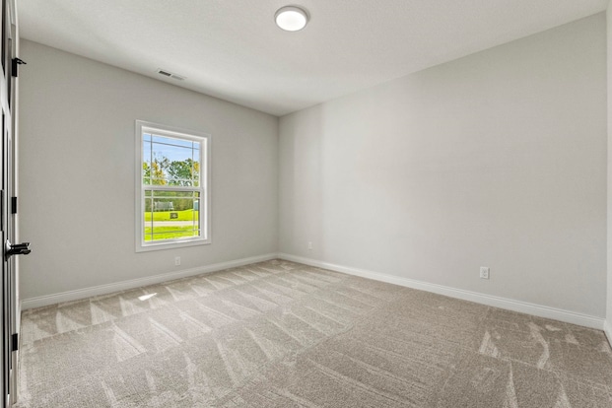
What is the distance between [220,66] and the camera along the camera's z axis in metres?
3.39

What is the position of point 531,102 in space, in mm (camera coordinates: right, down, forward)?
(2219, -1003, 2753)

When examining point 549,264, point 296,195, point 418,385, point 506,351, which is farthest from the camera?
point 296,195

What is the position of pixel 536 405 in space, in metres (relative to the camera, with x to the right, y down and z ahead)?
(1.29, 1.13, 1.58)

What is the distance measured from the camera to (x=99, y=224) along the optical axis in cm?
330

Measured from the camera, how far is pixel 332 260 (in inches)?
178

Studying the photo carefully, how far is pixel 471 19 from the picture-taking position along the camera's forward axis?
2.51m

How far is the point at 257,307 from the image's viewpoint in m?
2.95

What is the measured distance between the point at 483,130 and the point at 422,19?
1.35 meters

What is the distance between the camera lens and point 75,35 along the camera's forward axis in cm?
277

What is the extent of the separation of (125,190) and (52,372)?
2.16 metres

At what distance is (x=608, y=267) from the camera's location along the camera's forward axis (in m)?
2.37

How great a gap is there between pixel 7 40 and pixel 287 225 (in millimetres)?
4197

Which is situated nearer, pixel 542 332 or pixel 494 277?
pixel 542 332

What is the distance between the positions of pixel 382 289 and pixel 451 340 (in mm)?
1297

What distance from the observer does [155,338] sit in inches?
90.7

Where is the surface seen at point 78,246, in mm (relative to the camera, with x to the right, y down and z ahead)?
(-2557, 482, 3151)

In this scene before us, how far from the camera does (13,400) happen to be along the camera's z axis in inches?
60.8

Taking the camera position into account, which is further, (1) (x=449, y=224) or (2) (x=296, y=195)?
(2) (x=296, y=195)

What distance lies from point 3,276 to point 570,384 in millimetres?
3022

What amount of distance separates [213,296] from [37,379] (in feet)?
5.36

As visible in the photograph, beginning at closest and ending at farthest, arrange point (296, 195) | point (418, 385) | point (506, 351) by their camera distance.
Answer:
point (418, 385) → point (506, 351) → point (296, 195)

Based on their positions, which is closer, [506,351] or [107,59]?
[506,351]
